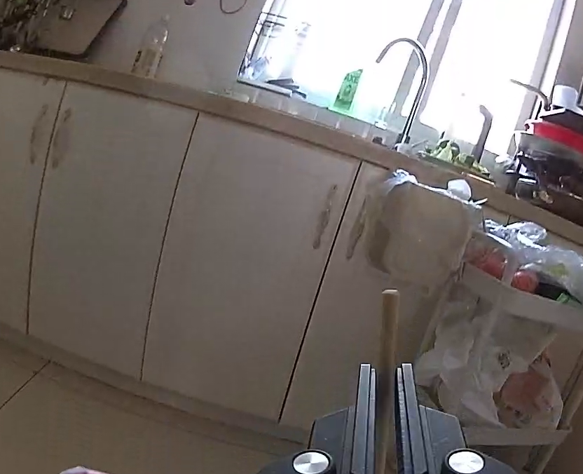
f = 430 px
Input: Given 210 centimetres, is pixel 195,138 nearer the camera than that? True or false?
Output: True.
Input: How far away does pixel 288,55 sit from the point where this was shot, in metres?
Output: 1.471
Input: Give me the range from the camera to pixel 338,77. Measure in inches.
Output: 57.9
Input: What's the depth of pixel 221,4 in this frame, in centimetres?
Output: 135.9
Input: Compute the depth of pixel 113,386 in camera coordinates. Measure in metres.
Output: 1.058
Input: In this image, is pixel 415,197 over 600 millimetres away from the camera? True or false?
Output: True.
